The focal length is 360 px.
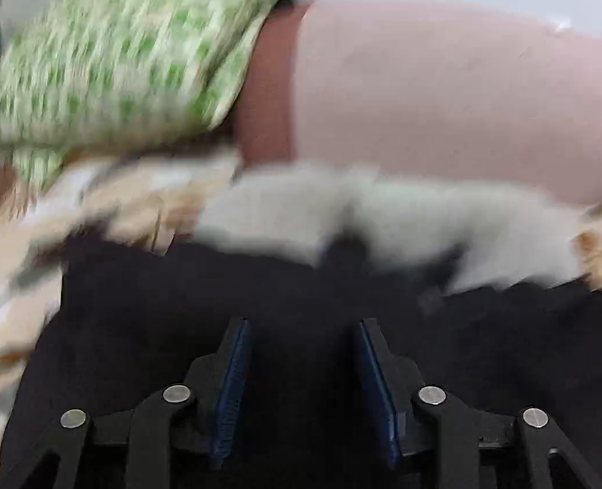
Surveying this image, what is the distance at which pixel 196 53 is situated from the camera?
0.322 metres

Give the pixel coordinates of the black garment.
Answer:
(537, 356)

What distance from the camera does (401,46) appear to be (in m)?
0.377

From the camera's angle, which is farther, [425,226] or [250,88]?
[250,88]

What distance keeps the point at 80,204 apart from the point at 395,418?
0.459m

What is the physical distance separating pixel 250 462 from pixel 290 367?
0.037 m

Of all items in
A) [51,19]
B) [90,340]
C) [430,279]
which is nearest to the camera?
[90,340]

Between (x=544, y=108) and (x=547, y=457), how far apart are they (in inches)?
17.82

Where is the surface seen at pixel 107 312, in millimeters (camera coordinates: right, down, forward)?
(-82, 30, 133)

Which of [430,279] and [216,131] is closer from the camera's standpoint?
[430,279]

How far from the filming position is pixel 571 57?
1.132ft

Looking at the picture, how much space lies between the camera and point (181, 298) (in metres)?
0.136

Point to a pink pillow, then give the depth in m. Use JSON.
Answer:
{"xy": [468, 97], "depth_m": 0.367}

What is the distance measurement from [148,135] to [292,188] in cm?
24.8

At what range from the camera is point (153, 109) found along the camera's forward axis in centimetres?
34.7

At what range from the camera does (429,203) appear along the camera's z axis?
26.1cm

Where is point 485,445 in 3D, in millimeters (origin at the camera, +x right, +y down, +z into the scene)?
(41, 45, 62)

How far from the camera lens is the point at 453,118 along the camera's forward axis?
0.376m

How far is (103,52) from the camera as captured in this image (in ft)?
1.047
